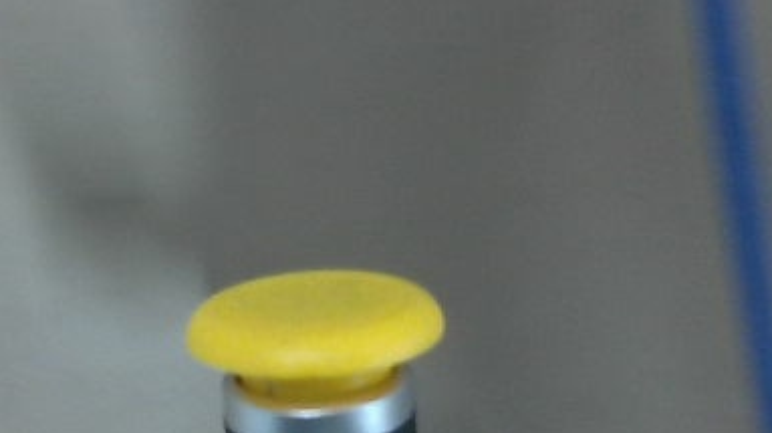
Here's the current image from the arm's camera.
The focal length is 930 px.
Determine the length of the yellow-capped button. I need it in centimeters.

4.0 cm

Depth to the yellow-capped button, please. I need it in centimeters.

14.4 cm

